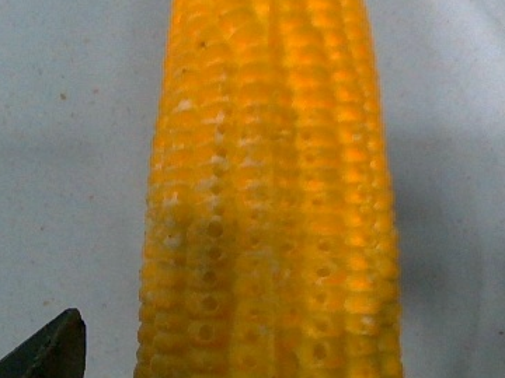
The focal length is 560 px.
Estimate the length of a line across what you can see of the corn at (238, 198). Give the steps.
Actual size ≈ 4.4 cm
Endpoints: (147, 198), (392, 198)
Size in pixels = 392 - 147 = 245 px
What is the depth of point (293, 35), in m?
0.10
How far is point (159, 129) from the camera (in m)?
0.11
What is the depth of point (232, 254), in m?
0.09
